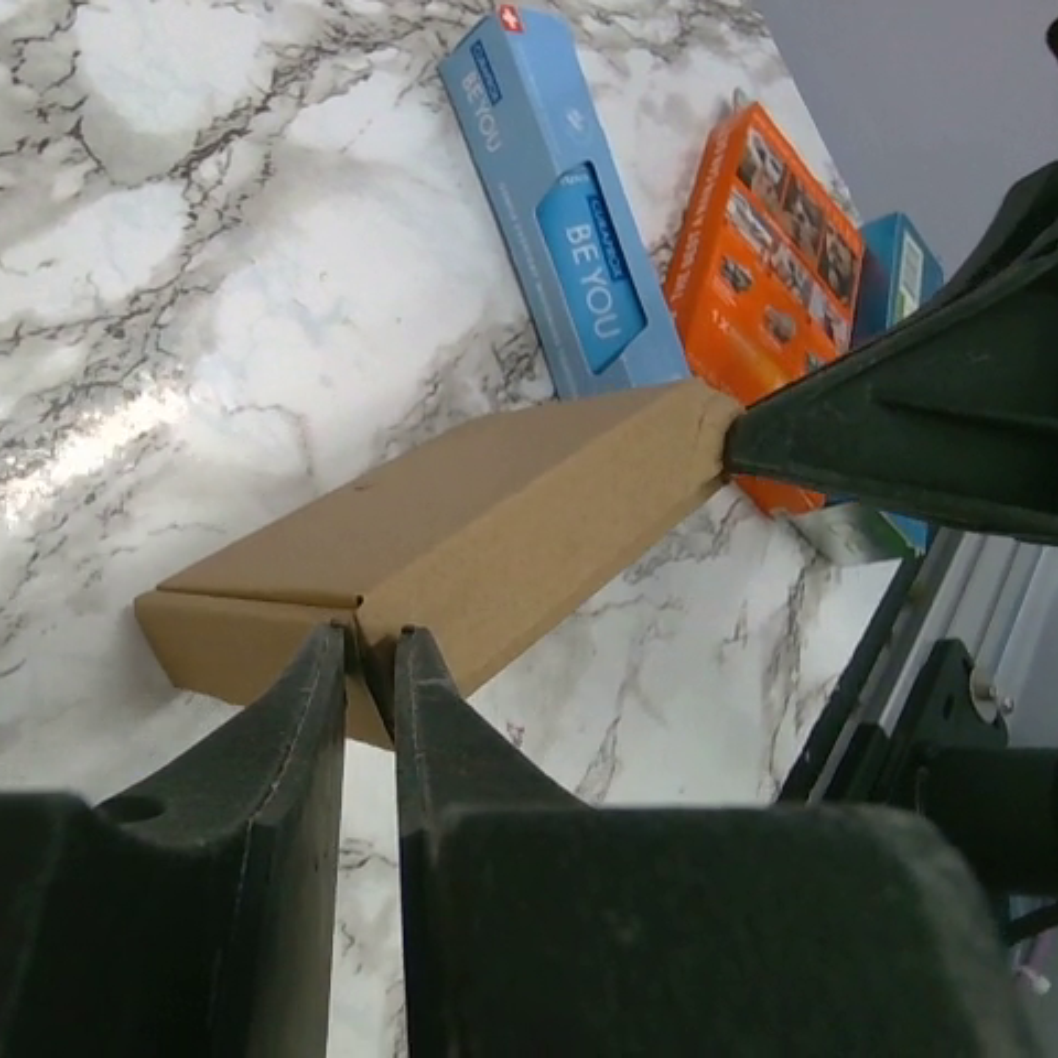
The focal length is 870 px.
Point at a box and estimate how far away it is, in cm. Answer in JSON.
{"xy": [514, 78], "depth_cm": 29.1}
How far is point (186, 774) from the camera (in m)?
0.09
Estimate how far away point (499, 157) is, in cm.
30.4
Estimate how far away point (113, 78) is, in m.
0.23
